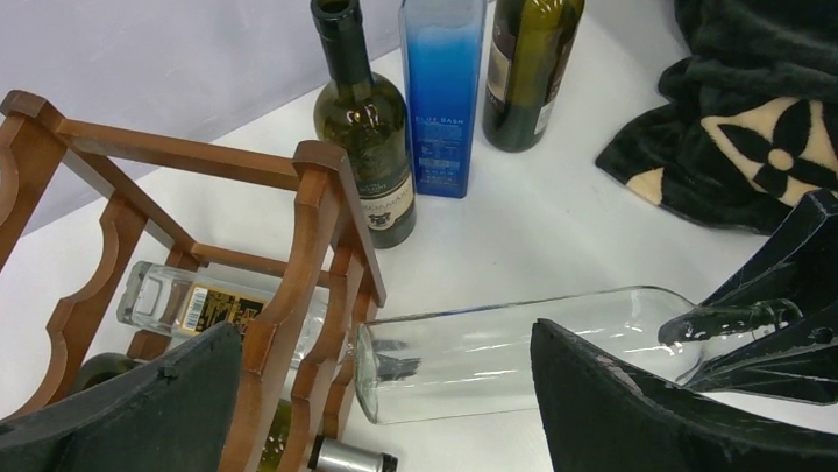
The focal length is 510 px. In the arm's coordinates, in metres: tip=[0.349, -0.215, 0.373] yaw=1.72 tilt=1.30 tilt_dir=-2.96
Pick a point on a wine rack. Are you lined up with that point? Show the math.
Wine rack: pixel (42, 140)
Going straight down, the gripper lands at: (426, 438)
Error right in the image ≈ -0.242 m
Error up in the image ≈ 0.169 m
Image right, in the arm's axes = (cos(yaw), sin(yaw)) = (cos(1.72), sin(1.72)) = (-0.149, 0.989)
Image up, in the arm's axes = (-sin(yaw), cos(yaw)) = (-0.989, -0.149)
Move = error right × image right + error up × image up = -0.242 × (-0.149, 0.989) + 0.169 × (-0.989, -0.149) = (-0.131, -0.265) m
Target = tip + move = (0.349, -0.215) + (-0.131, -0.265) = (0.218, -0.480) m
Length of the move = √((-0.131)² + (-0.265)²) = 0.296 m
Lined up (within 0.02 m)? 0.296 ≥ 0.02, so no
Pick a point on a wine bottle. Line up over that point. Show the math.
Wine bottle: pixel (175, 301)
Going straight down, the gripper lands at: (426, 438)
Error right in the image ≈ -0.225 m
Error up in the image ≈ 0.116 m
Image right, in the arm's axes = (cos(yaw), sin(yaw)) = (cos(1.72), sin(1.72)) = (-0.149, 0.989)
Image up, in the arm's axes = (-sin(yaw), cos(yaw)) = (-0.989, -0.149)
Move = error right × image right + error up × image up = -0.225 × (-0.149, 0.989) + 0.116 × (-0.989, -0.149) = (-0.081, -0.240) m
Target = tip + move = (0.349, -0.215) + (-0.081, -0.240) = (0.268, -0.455) m
Length of the move = √((-0.081)² + (-0.240)²) = 0.253 m
Lined up already (within 0.02 m)? 0.253 ≥ 0.02, so no
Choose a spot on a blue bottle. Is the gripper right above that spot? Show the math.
Blue bottle: pixel (439, 173)
Going straight down, the gripper lands at: (426, 438)
Error right in the image ≈ 0.023 m
Error up in the image ≈ 0.256 m
Image right, in the arm's axes = (cos(yaw), sin(yaw)) = (cos(1.72), sin(1.72)) = (-0.149, 0.989)
Image up, in the arm's axes = (-sin(yaw), cos(yaw)) = (-0.989, -0.149)
Move = error right × image right + error up × image up = 0.023 × (-0.149, 0.989) + 0.256 × (-0.989, -0.149) = (-0.257, -0.015) m
Target = tip + move = (0.349, -0.215) + (-0.257, -0.015) = (0.092, -0.230) m
Length of the move = √((-0.257)² + (-0.015)²) = 0.257 m
Lined up (within 0.02 m)? 0.257 ≥ 0.02, so no
